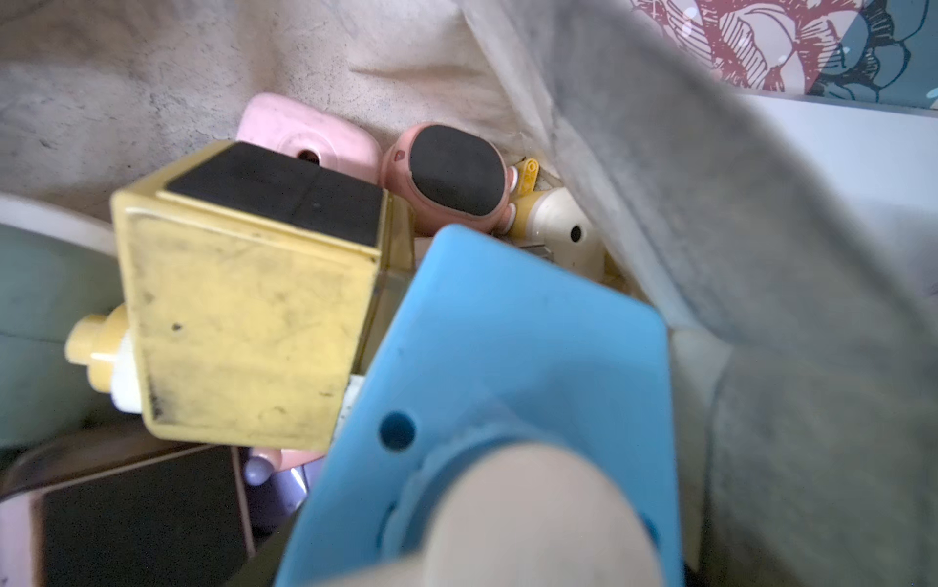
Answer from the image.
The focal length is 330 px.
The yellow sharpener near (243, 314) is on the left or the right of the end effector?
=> From what I can see, left.
